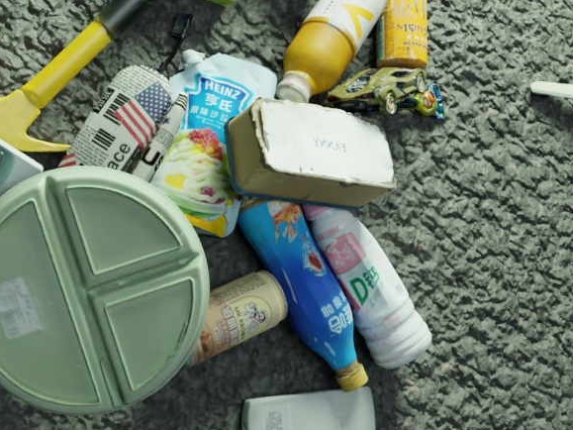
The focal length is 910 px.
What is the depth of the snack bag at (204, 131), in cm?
93.1
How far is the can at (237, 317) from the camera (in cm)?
89.3
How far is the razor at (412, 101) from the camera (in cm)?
105.0
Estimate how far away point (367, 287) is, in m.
0.927
